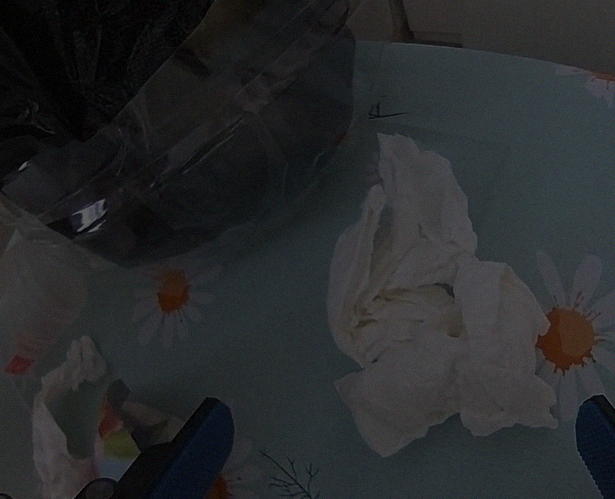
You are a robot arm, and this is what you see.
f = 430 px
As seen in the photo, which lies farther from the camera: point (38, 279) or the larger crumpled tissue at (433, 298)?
Point (38, 279) is farther.

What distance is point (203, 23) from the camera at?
I'd say 10.4 centimetres.

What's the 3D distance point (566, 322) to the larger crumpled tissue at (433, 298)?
~5.7 centimetres

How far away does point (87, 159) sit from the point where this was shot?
It's 11.7 centimetres away.

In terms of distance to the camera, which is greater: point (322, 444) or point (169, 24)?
Point (322, 444) lies farther out.

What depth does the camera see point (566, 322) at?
It's about 13.2 centimetres away.

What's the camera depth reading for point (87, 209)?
The camera is 13.8 centimetres from point (87, 209).

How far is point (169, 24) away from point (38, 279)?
My estimate is 18.6 centimetres.

